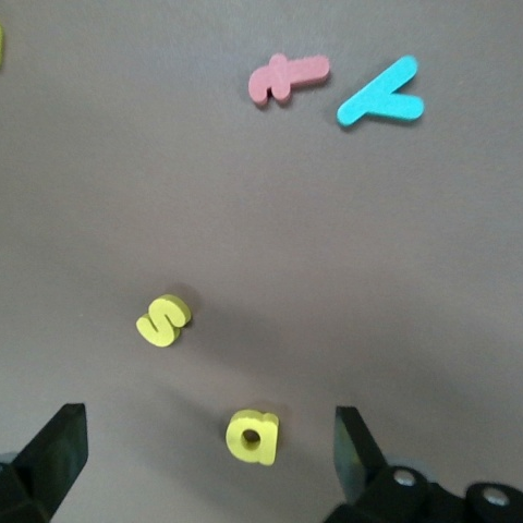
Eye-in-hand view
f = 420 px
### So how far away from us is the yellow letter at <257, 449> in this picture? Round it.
approximately 0.21 m

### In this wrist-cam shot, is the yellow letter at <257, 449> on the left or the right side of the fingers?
right

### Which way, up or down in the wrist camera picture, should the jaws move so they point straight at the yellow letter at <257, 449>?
down

